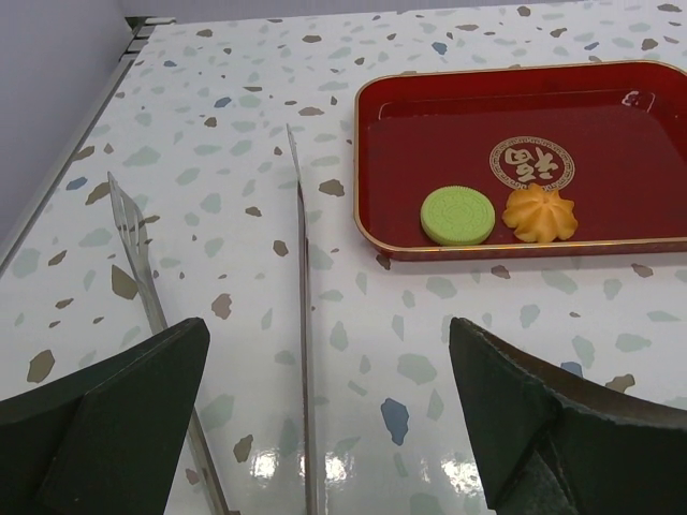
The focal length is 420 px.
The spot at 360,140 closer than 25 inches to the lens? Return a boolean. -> true
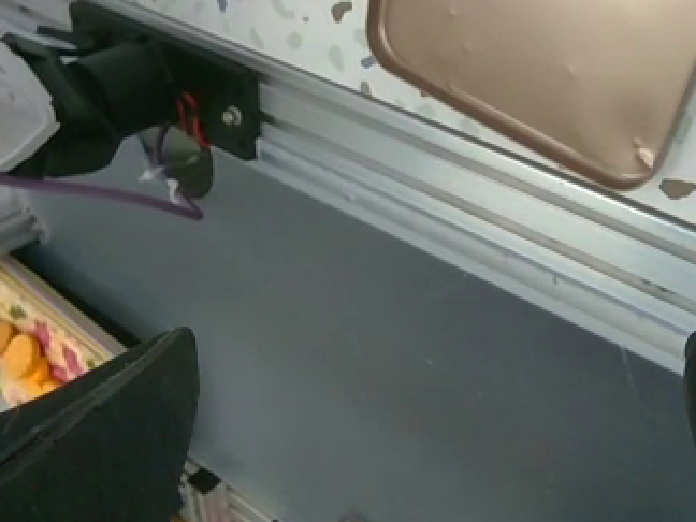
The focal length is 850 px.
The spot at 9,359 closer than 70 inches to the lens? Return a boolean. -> true
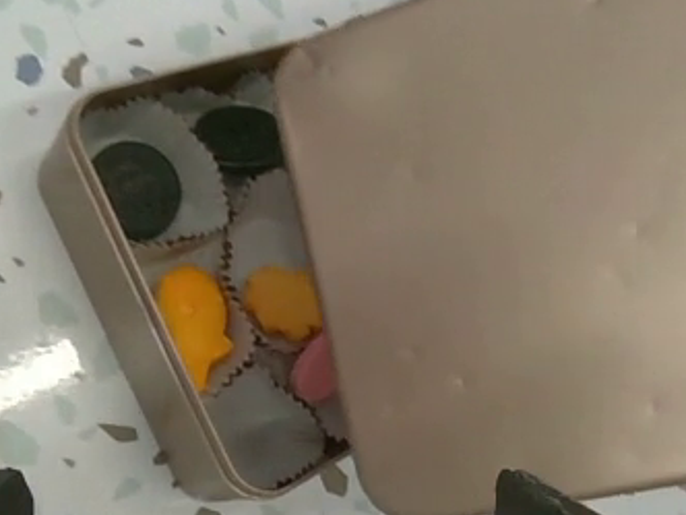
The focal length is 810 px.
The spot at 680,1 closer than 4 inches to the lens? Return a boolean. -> false
